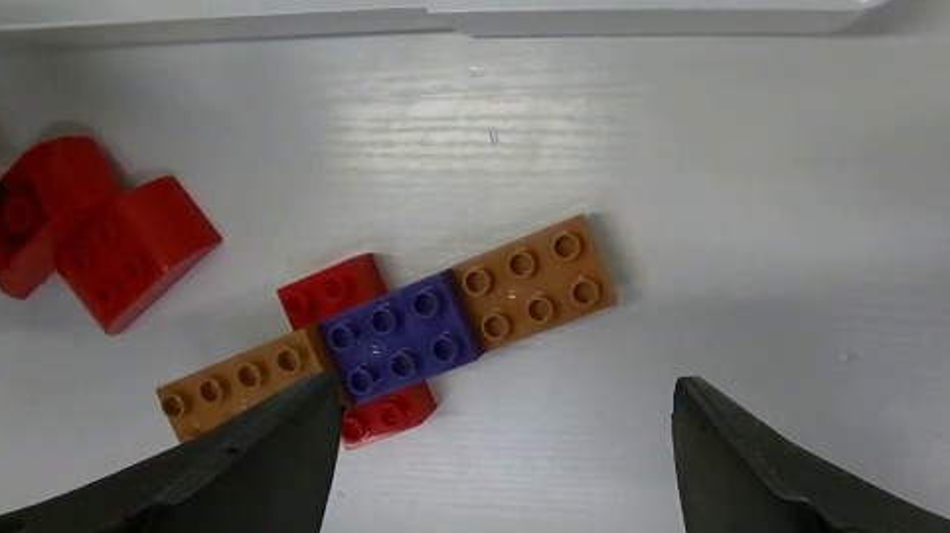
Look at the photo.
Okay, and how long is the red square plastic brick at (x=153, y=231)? 5.6 cm
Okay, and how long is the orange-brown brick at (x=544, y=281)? 4.7 cm
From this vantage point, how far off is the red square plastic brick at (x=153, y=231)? 28.1 cm
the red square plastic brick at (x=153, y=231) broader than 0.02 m yes
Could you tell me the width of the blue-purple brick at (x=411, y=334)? 3.0 cm
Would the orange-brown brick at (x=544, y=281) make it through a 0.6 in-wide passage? no
